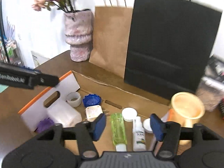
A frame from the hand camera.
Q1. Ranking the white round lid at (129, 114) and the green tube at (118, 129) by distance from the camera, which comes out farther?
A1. The white round lid.

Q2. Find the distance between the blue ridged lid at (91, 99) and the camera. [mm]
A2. 371 millimetres.

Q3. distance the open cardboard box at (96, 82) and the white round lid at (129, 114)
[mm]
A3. 132 millimetres.

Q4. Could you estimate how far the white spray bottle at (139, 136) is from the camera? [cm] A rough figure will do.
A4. 29 centimetres.

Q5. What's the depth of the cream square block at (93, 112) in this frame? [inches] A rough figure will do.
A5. 13 inches.

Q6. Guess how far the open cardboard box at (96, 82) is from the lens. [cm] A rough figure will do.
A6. 37 centimetres.

